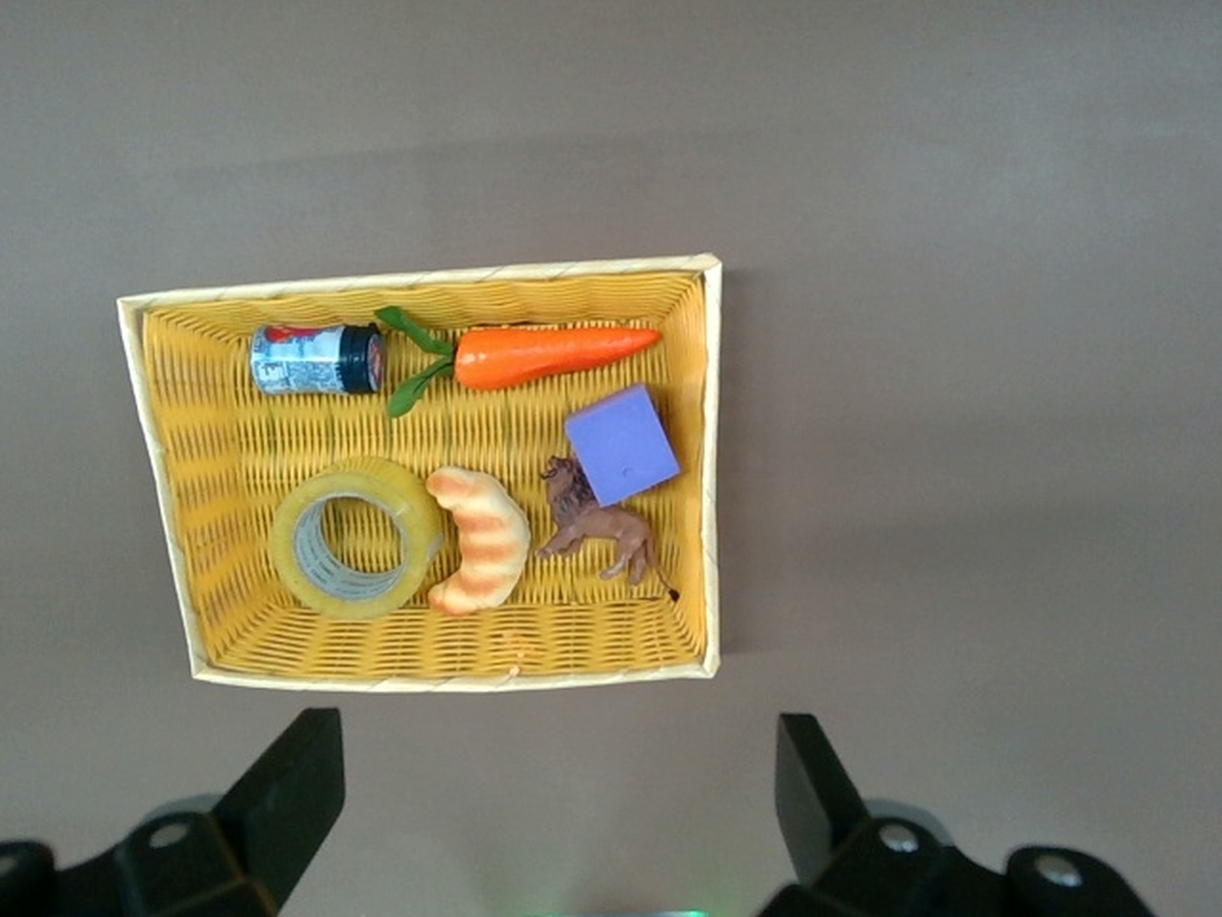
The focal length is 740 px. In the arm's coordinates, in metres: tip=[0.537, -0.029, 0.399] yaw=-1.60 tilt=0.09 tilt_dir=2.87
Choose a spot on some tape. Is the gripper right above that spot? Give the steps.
Tape: pixel (329, 587)
Spot straight below the gripper: (605, 447)
Error right in the picture: about -0.205 m
Error up in the picture: about -0.107 m
Picture right, in the arm's axes = (cos(yaw), sin(yaw)) = (cos(-1.60), sin(-1.60)) = (-0.029, -1.000)
Picture up, in the arm's axes = (-sin(yaw), cos(yaw)) = (1.000, -0.029)
Move = error right * picture right + error up * picture up = -0.205 * (-0.029, -1.000) + (-0.107) * (1.000, -0.029) = (-0.101, 0.208) m
New position = tip + move = (0.537, -0.029) + (-0.101, 0.208) = (0.436, 0.179) m
Length of the move = sqrt((-0.101)^2 + 0.208^2) = 0.231 m
Lined up (within 0.02 m)? 0.231 >= 0.02, so no
